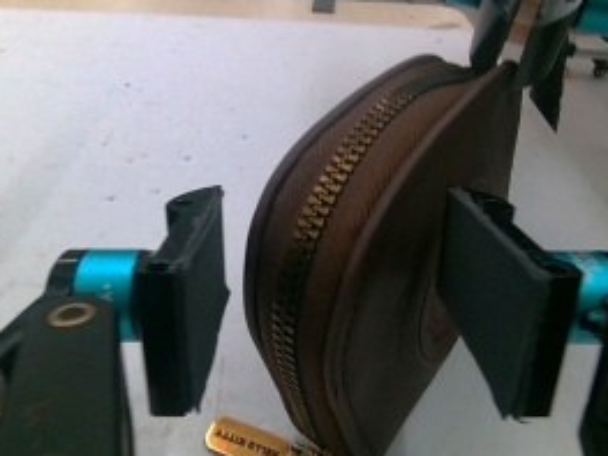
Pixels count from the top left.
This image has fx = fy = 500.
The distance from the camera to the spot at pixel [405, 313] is 10.5 centimetres.
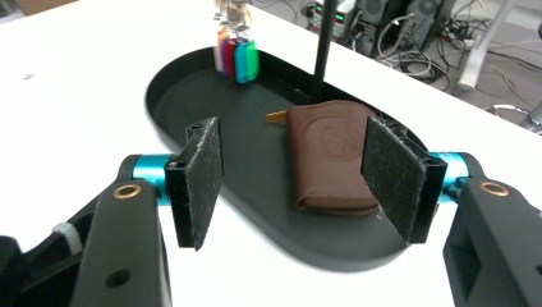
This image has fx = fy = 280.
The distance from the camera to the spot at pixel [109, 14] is 44.5 centimetres.
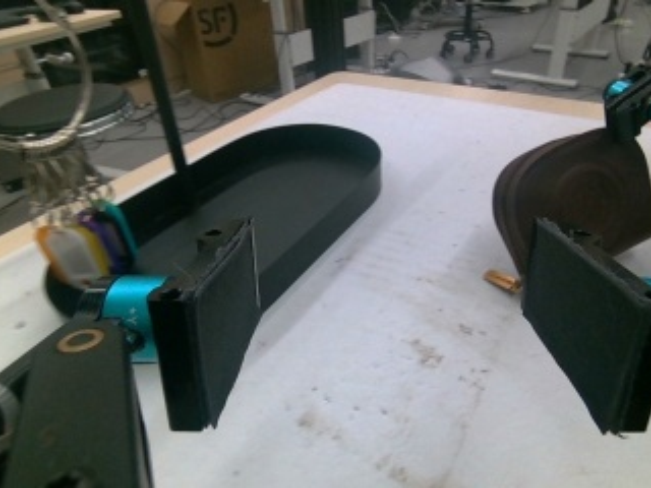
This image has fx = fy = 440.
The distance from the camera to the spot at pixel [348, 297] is 29.0 centimetres.
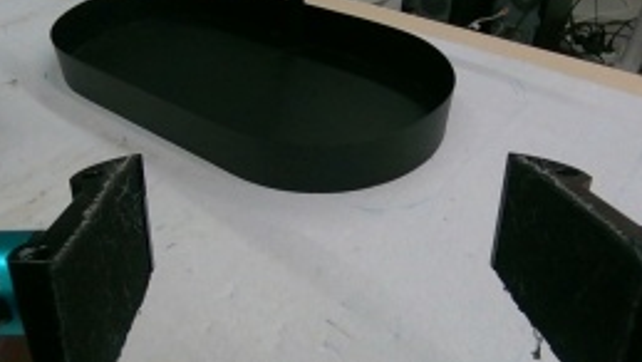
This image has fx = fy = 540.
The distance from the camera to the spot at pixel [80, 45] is 41.2 centimetres.
